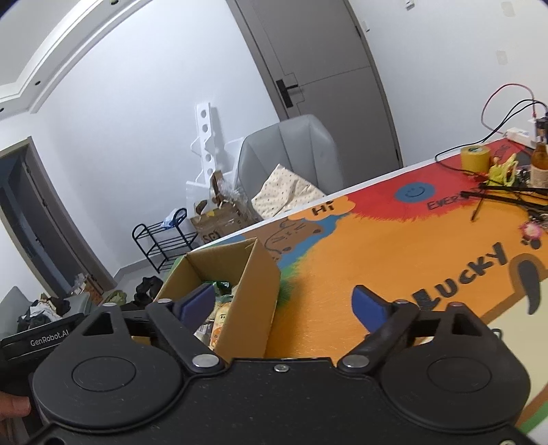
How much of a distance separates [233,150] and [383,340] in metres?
2.037

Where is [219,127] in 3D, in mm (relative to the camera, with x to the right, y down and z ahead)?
(-500, -801, 1931)

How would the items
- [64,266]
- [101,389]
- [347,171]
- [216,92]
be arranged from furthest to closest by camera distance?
[64,266] → [347,171] → [216,92] → [101,389]

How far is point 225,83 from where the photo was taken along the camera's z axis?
5.782 ft

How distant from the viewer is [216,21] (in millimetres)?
1494

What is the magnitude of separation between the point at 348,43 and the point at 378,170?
3.702 ft

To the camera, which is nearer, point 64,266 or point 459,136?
point 459,136

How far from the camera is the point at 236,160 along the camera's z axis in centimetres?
195.6

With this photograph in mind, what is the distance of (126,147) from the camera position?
1969mm

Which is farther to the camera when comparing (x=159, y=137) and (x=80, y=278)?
(x=80, y=278)

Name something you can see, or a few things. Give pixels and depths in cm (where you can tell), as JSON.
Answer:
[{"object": "box", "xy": [253, 294], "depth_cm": 32.7}, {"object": "yellow tape roll", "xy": [474, 157], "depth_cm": 44.6}, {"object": "small bottle", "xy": [539, 164]}]

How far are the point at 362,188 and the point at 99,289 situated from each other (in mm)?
3106

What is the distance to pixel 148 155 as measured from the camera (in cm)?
201.9

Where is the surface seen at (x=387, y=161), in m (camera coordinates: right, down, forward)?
(0.933, -0.567, 2.069)

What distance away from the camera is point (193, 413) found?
1.52 inches

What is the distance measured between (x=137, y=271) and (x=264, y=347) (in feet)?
9.295

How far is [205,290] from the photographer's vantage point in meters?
0.125

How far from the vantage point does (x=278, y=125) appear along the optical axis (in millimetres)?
1202
